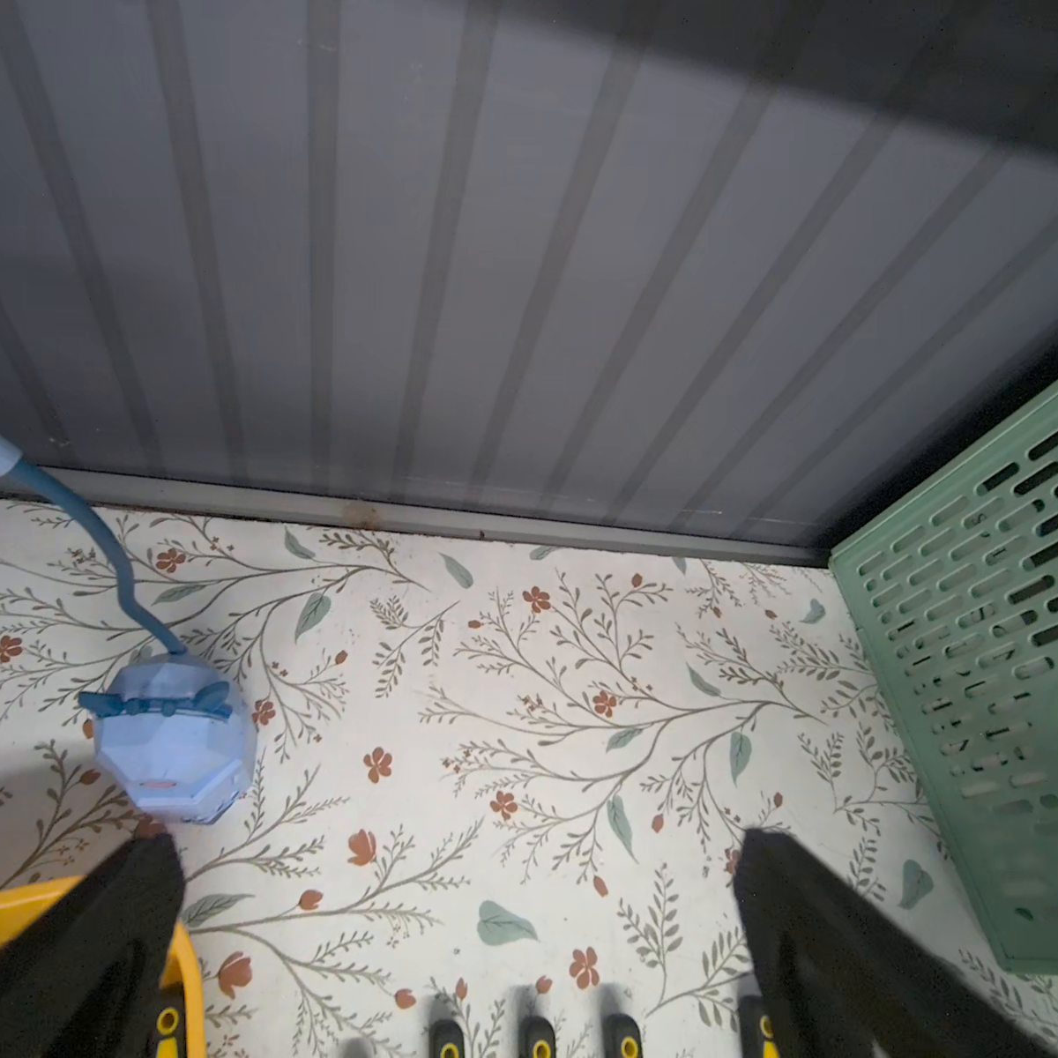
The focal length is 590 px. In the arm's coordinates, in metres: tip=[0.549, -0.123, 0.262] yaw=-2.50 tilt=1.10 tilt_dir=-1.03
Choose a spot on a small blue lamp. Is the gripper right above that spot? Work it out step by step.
Small blue lamp: at (171, 742)
Going straight down, the gripper lands at: (356, 943)
Gap right in the image ≈ -0.083 m
Gap up in the image ≈ 0.057 m
Image right, in the arm's axes = (cos(yaw), sin(yaw)) = (cos(-2.50), sin(-2.50)) = (-0.801, -0.598)
Image up, in the arm's axes = (-sin(yaw), cos(yaw)) = (0.598, -0.801)
Move = gap right × image right + gap up × image up = -0.083 × (-0.801, -0.598) + 0.057 × (0.598, -0.801) = (0.101, 0.004) m
Target = tip + move = (0.549, -0.123) + (0.101, 0.004) = (0.650, -0.119) m
Distance to move = √(0.101² + 0.004²) = 0.101 m
Lined up (within 0.02 m)? 0.101 ≥ 0.02, so no
